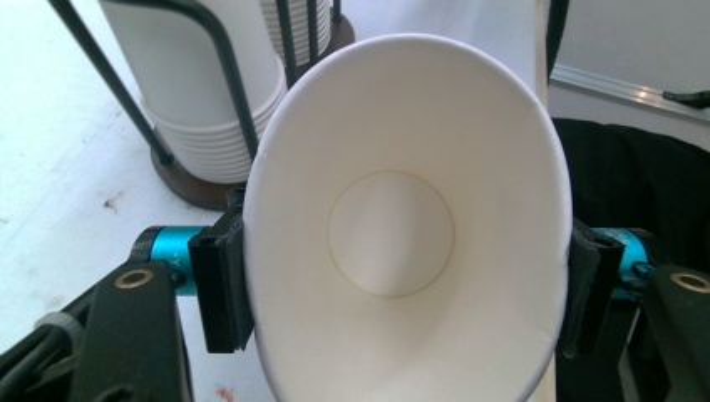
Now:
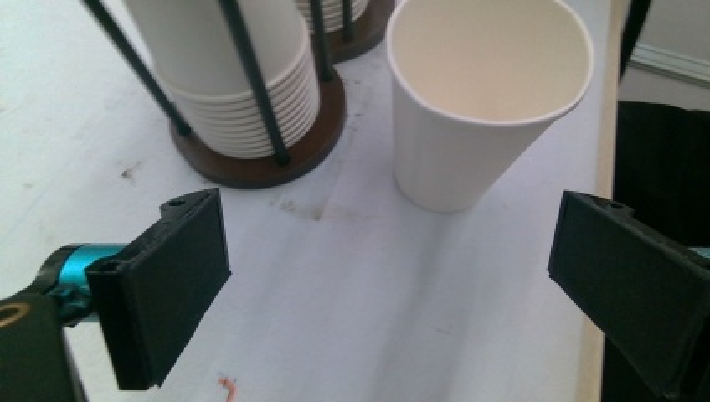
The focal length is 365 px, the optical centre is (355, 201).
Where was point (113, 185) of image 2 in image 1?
[95, 215]
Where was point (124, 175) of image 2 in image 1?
[107, 205]
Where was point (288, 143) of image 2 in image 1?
hidden
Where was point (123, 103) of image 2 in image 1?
[100, 136]
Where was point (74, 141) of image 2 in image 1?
[51, 175]
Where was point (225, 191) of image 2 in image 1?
[209, 215]
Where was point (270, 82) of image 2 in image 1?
[255, 113]
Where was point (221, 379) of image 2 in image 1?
[219, 390]
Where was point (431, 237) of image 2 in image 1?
hidden
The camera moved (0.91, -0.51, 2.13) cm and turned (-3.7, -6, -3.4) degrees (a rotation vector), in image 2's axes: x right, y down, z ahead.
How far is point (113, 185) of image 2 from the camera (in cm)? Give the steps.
Match in image 1: (95, 215)
Lens distortion: small
With the camera's turn undone = (95, 215) rotated by (3.7, 6, 3.4) degrees = (149, 178)
Disparity in x = 149 - 113 = 36 px
Pixels from centre = 149 - 355 = -206 px
Depth = (focal length * move right - pixels from centre * move ahead) / disparity = (365 * 0.91 - (-206) * 2.13) / 36 = (332.15 - (-438.78)) / 36 = 770.93 / 36 = 21.4 cm
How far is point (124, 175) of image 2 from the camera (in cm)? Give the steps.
Match in image 1: (107, 205)
Lens distortion: small
With the camera's turn undone = (107, 205) rotated by (3.7, 6, 3.4) degrees = (160, 169)
Disparity in x = 160 - 124 = 36 px
Pixels from centre = 160 - 355 = -195 px
Depth = (focal length * move right - pixels from centre * move ahead) / disparity = (365 * 0.91 - (-195) * 2.13) / 36 = (332.15 - (-415.35)) / 36 = 747.5 / 36 = 20.8 cm
